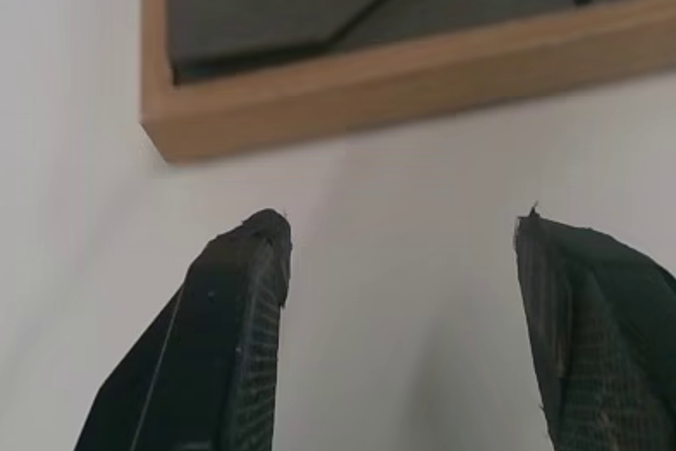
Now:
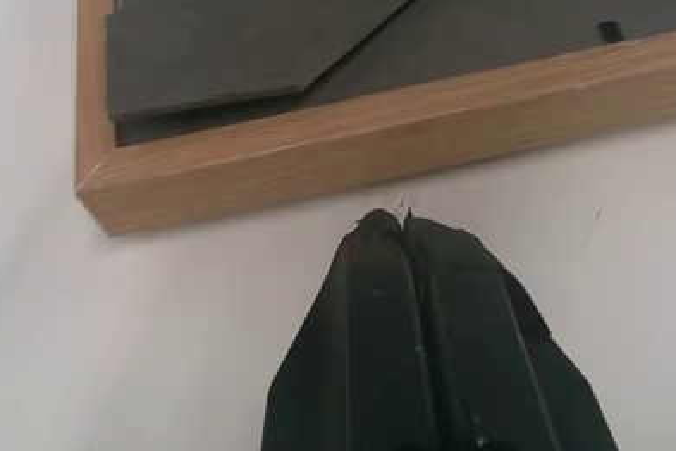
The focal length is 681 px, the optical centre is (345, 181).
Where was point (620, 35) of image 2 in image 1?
[589, 1]
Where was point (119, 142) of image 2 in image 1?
[176, 82]
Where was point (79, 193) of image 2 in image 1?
[144, 124]
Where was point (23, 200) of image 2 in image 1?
[96, 136]
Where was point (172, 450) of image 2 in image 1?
hidden
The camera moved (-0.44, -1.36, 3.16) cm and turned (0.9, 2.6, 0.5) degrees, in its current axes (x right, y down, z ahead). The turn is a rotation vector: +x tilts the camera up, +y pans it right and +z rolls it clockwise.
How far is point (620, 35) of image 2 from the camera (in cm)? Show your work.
In image 1: (589, 1)
Lens distortion: small
With the camera's turn undone = (589, 1) rotated by (-0.9, -2.6, -0.5) degrees = (552, 13)
Parallax in x = 552 - 620 = -68 px
Pixels from centre = 552 - 345 = 207 px
Depth = (focal length * move right - pixels from centre * move ahead) / parallax = (681 * (-0.44) - 207 * 3.16) / (-68) = (-299.64 - 654.12) / (-68) = -953.76 / (-68) = 14.0 cm
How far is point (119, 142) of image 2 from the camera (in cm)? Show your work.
In image 1: (176, 82)
Lens distortion: small
With the camera's turn undone = (176, 82) rotated by (-0.9, -2.6, -0.5) degrees = (142, 93)
Parallax in y = 93 - 142 = -49 px
Pixels from centre = 93 - 181 = -88 px
Depth = (focal length * move down - pixels from centre * move ahead) / parallax = (681 * (-1.36) - (-88) * 3.16) / (-49) = (-926.16 - (-278.08)) / (-49) = -648.08 / (-49) = 13.2 cm
